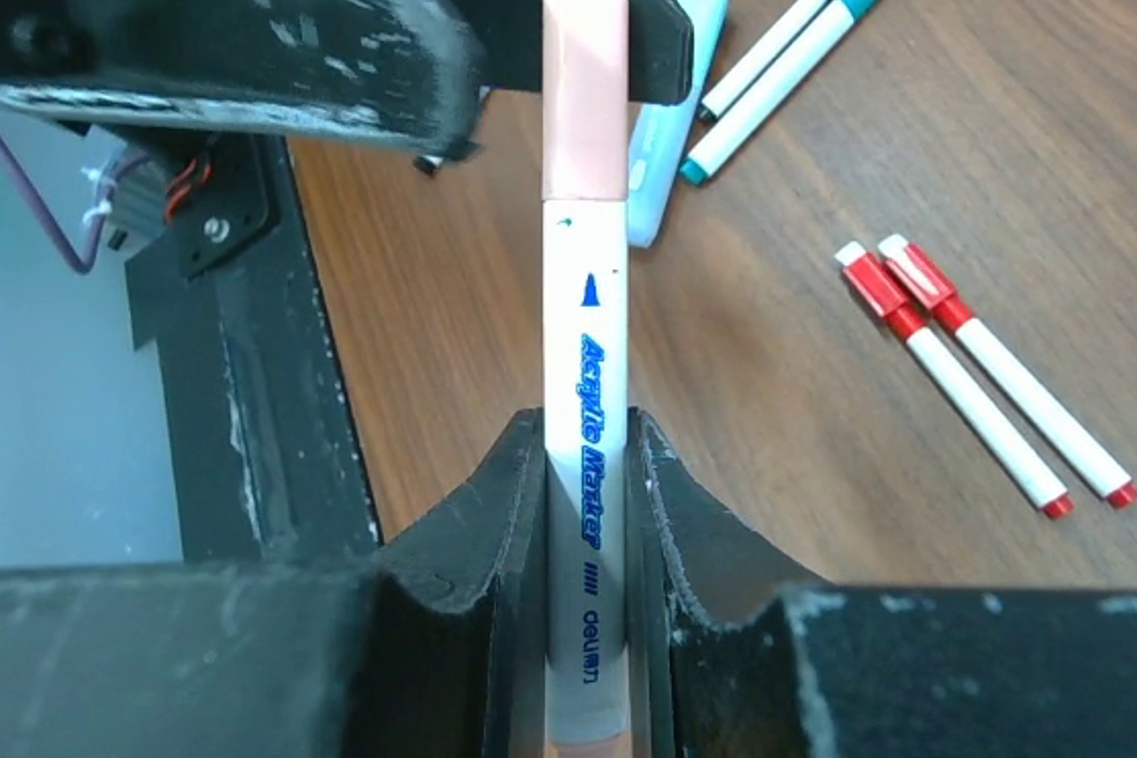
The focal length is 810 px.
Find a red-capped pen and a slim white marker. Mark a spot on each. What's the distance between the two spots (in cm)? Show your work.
Red-capped pen: pixel (909, 262), depth ≈ 27.7 cm
Slim white marker: pixel (586, 21), depth ≈ 11.3 cm
Gap across the image ≈ 11.1 cm
Depth gap = 27.7 - 11.3 = 16.4 cm
Total distance = √(gap across the image² + depth gap²) = √(11.1² + 16.4²) = 19.8 cm
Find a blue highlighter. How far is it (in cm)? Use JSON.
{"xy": [664, 125], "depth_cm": 33.4}
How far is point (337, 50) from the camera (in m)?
0.09
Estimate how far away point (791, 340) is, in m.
0.30
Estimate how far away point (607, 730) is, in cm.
11.8
